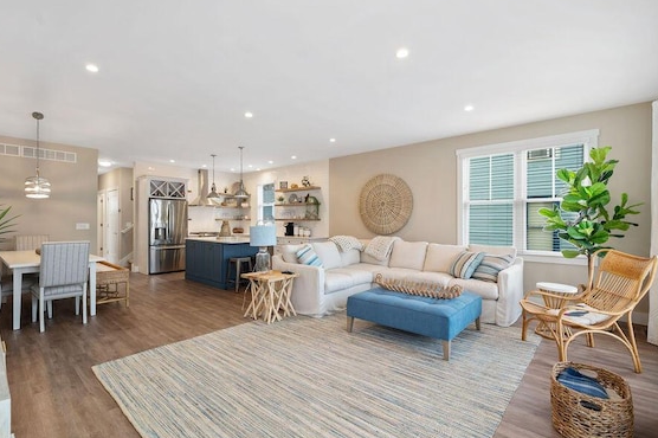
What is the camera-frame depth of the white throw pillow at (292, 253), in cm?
471.9
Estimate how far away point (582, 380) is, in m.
2.107
